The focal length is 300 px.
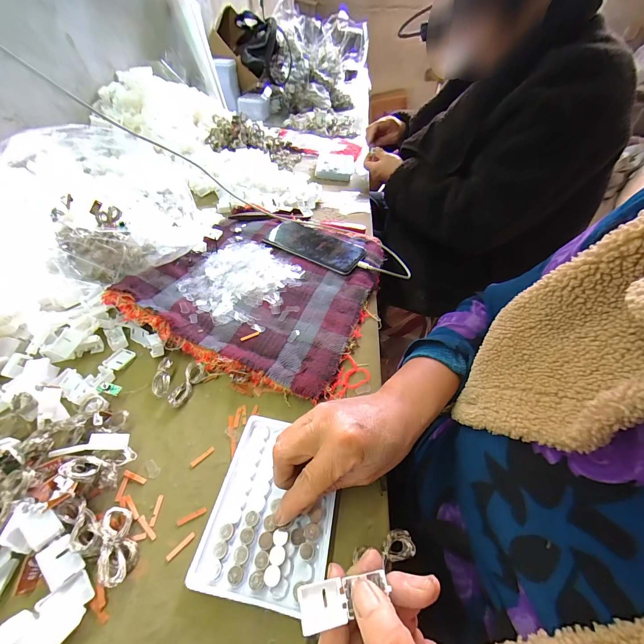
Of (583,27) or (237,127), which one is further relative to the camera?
(237,127)

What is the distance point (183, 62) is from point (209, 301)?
3.511 ft

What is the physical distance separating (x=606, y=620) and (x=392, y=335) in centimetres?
121.1

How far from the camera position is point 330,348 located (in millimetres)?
351

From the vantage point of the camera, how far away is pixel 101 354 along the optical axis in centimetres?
34.5

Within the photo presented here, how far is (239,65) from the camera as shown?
115.7cm

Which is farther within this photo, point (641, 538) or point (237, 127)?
point (237, 127)

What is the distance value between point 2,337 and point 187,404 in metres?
0.218

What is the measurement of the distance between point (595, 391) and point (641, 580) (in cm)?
9.8

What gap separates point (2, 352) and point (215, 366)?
0.733 ft

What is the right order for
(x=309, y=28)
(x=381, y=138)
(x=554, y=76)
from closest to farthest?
1. (x=554, y=76)
2. (x=381, y=138)
3. (x=309, y=28)

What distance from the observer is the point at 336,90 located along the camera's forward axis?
1.381 meters

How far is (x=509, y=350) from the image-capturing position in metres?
0.251

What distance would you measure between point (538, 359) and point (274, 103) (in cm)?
150.2

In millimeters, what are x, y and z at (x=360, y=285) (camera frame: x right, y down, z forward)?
(55, -52, 432)

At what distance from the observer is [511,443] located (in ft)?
0.755

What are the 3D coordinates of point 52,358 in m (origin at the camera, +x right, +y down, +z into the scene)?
(-0.293, 0.039, 0.328)

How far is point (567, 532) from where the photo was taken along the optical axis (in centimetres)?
19.1

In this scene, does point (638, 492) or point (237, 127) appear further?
point (237, 127)

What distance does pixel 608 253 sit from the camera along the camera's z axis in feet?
0.612

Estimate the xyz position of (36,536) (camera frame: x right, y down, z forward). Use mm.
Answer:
(-195, 147, 206)

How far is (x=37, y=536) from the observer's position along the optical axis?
8.13 inches

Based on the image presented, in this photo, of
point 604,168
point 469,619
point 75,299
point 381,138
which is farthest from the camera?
point 381,138
